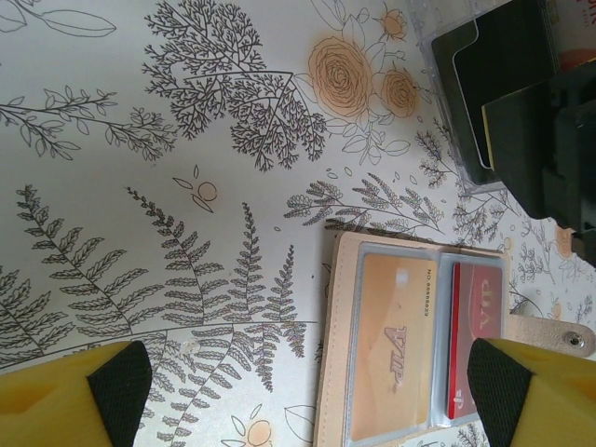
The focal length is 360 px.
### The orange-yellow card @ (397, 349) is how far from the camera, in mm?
~179 millimetres

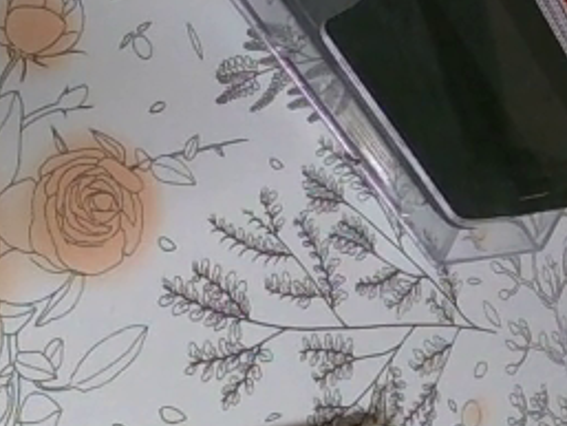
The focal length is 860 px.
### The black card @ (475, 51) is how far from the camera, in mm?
~202 millimetres

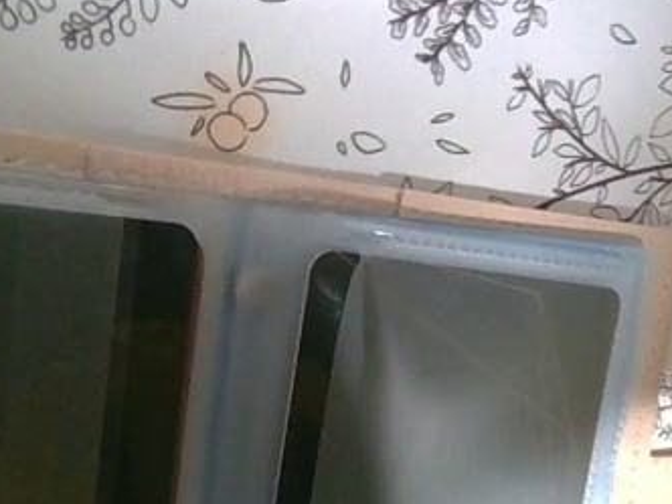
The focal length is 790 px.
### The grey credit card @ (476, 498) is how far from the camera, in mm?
~115 millimetres

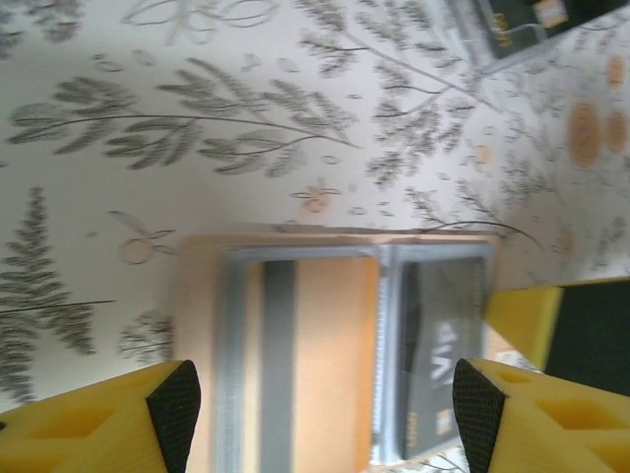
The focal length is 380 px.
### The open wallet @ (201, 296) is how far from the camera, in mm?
~127 millimetres

